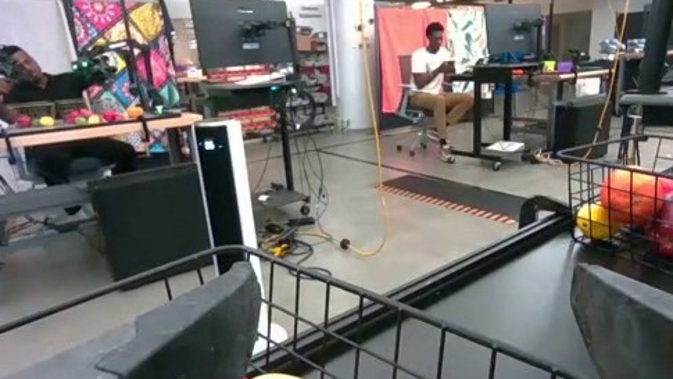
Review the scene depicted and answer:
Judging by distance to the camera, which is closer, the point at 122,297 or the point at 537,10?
the point at 122,297

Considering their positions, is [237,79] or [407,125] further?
[407,125]

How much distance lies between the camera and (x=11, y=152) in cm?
252.1

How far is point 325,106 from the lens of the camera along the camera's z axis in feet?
19.903

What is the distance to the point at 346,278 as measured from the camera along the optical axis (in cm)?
247.4

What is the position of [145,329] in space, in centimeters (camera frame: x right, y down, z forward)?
(-3.0, 2.2, 7.3)

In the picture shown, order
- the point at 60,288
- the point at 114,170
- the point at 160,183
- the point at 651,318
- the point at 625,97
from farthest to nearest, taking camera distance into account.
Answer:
the point at 114,170
the point at 60,288
the point at 160,183
the point at 625,97
the point at 651,318

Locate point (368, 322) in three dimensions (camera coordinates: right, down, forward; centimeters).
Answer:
(3.2, 13.2, 43.9)

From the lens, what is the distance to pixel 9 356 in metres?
2.011

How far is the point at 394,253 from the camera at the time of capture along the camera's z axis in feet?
8.919

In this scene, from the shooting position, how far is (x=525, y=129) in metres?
5.078

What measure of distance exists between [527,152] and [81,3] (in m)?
4.295

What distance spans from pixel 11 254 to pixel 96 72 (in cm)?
143.8

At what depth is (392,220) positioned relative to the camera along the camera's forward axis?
3.298 meters

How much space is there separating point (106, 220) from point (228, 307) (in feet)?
8.202

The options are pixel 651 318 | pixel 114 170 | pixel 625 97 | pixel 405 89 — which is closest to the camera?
pixel 651 318

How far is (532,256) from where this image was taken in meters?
0.558

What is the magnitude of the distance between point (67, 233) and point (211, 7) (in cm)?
192.6

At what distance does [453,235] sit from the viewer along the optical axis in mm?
2886

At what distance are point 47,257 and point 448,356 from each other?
11.069 feet

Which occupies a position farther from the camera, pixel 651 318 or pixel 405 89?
pixel 405 89

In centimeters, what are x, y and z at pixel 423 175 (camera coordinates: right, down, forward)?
(86.2, -13.4, 435.0)

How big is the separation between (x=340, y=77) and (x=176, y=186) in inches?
153.14
